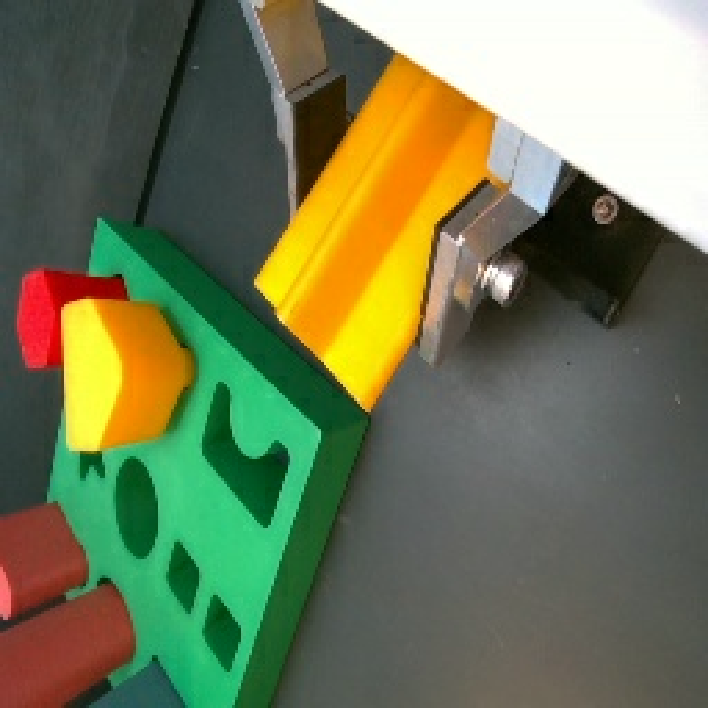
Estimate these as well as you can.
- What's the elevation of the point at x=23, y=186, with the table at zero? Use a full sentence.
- Measured up from the table, the point at x=23, y=186 is at 69 mm.
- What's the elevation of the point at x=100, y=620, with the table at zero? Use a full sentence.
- Measured up from the table, the point at x=100, y=620 is at 67 mm.
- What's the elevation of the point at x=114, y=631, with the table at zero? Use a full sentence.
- Measured up from the table, the point at x=114, y=631 is at 62 mm.
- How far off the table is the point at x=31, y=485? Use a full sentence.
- Measured up from the table, the point at x=31, y=485 is at 28 mm.
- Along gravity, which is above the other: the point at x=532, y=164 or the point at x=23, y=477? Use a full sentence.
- The one that's higher is the point at x=532, y=164.
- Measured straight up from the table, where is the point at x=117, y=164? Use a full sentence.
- The point at x=117, y=164 is 25 mm above the table.
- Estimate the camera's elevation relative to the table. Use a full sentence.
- The camera is 225 mm above the table.
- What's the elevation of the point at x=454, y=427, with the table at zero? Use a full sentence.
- Measured up from the table, the point at x=454, y=427 is at 0 mm.
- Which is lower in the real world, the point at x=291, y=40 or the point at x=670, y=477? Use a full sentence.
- Of the point at x=291, y=40 and the point at x=670, y=477, the point at x=670, y=477 is lower.
